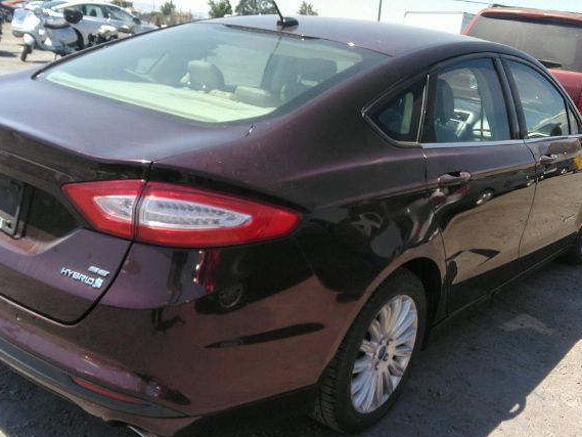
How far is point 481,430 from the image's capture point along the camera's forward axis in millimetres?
3075

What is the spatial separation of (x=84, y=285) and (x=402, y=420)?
171 centimetres

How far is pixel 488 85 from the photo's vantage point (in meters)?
3.58

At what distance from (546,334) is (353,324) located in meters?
2.21

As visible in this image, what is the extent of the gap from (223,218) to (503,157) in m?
1.96

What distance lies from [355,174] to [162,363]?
0.98 m

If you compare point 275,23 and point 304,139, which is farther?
point 275,23

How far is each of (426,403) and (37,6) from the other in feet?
70.4

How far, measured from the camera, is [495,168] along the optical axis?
337 cm

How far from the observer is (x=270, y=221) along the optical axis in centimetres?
213

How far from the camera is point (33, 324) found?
2.19 m

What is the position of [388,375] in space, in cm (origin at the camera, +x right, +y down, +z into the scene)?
(43, 70, 294)

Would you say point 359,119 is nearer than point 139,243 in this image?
No

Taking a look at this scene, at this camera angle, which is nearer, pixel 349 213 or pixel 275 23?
pixel 349 213

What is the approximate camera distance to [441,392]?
11.0 ft

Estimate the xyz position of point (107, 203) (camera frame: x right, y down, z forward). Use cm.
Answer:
(-55, -5, 205)

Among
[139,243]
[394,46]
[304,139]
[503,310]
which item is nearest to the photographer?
[139,243]

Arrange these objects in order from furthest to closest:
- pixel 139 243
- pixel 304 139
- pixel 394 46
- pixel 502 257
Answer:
pixel 502 257, pixel 394 46, pixel 304 139, pixel 139 243

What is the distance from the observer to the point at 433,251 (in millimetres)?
2911

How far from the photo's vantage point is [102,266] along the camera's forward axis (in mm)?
2046

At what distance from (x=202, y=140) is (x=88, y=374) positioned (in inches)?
32.4

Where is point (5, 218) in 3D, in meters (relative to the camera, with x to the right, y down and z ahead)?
(-0.98, 0.00, 2.33)

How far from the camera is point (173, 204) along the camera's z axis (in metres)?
2.02
